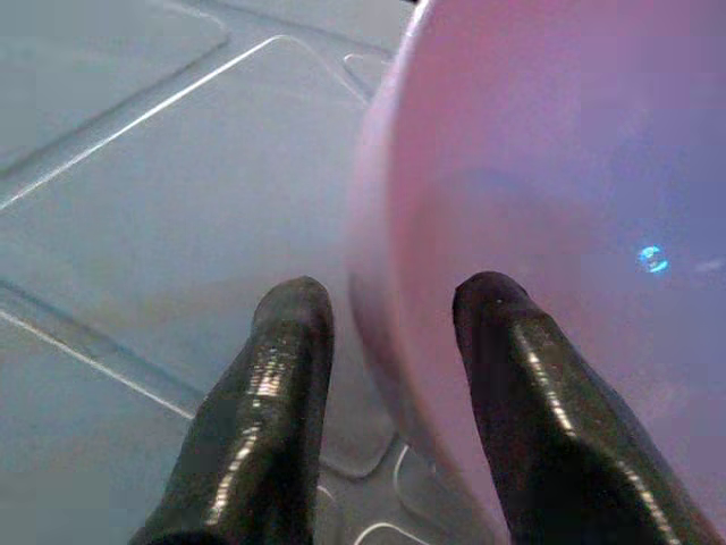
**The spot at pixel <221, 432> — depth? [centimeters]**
6 cm.

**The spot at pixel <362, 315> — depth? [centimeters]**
9 cm.

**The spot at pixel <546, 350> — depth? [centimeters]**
7 cm.

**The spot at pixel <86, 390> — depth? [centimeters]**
8 cm.

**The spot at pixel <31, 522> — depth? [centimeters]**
7 cm.

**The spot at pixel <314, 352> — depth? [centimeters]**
7 cm.

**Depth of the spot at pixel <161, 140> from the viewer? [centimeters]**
11 cm.

